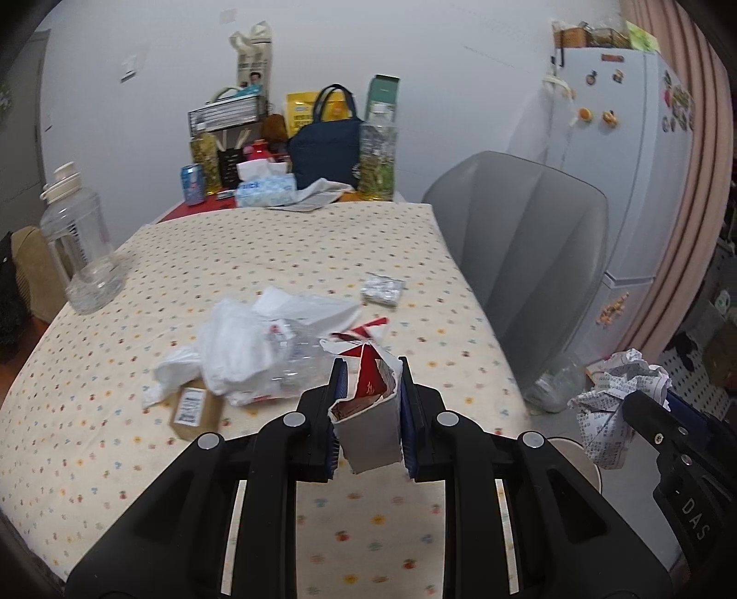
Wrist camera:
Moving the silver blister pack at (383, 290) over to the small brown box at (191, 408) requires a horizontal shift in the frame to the left.
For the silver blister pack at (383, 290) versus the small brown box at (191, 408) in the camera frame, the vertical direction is up.
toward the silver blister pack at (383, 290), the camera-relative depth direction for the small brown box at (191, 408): farther
